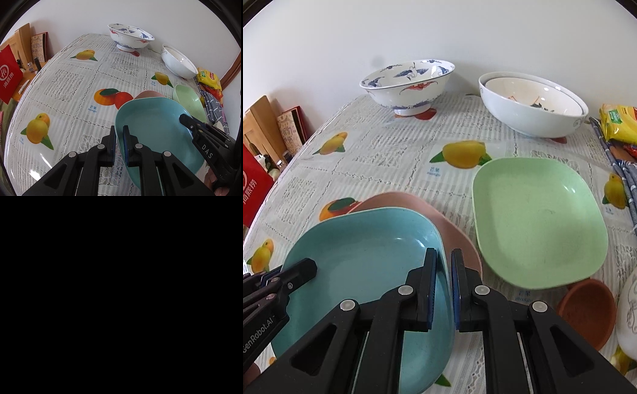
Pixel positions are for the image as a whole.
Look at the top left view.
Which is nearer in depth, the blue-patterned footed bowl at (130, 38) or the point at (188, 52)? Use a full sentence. Of the two, the blue-patterned footed bowl at (130, 38) and the point at (188, 52), the one nearest the camera is the blue-patterned footed bowl at (130, 38).
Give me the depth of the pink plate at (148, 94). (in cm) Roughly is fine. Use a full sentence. The camera sees the pink plate at (148, 94) at a depth of 18 centimetres.
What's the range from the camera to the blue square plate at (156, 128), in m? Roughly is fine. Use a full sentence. In camera coordinates, the blue square plate at (156, 128) has a depth of 0.15 metres.
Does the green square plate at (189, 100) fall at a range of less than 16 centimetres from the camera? no
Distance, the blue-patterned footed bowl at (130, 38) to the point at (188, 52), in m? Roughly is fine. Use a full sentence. The actual distance between the blue-patterned footed bowl at (130, 38) and the point at (188, 52) is close to 0.38 metres.
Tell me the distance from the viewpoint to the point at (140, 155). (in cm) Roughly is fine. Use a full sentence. Along the camera's viewing axis, the point at (140, 155) is 7 centimetres out.
